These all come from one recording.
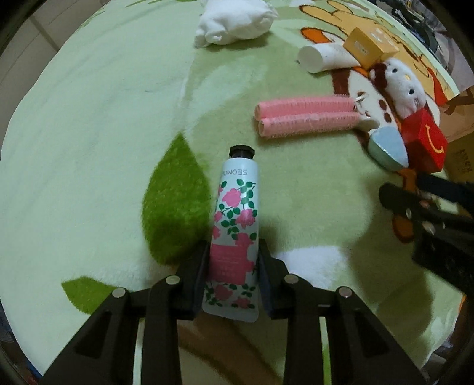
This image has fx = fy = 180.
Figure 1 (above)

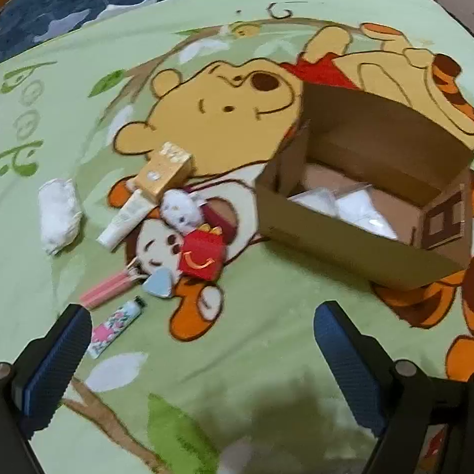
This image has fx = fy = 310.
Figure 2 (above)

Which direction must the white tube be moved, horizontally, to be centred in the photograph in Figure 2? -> right
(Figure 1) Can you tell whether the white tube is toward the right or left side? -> right
